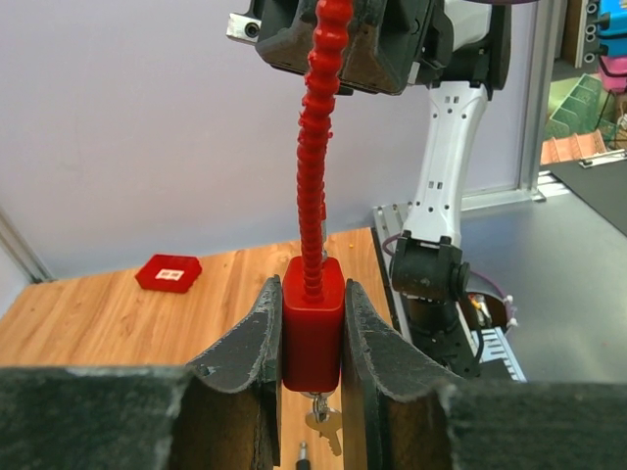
How far does the red padlock seen at (312, 334) lie from the point of view of this shot? (Unit: inches) 4.6 inches
How far does point (604, 240) lie from the point of view of this shot? (Unit: inches) 25.6 inches
How far does point (313, 237) lie from the point of view of this shot? (Unit: inches) 4.1 inches
How far does point (117, 216) lie from the point of view of this shot? (Unit: inches) 33.2 inches
How far does point (274, 350) lie from the point of view of this shot? (Unit: inches) 3.9 inches
How far does point (464, 305) lie from the point of view of this shot? (Unit: inches) 23.6 inches
How much distance lies between point (313, 237) and the red padlock seen at (312, 334), point to point? (Unit: inches) 1.2 inches
depth of point (601, 78)
(Unit: inches) 93.4 inches
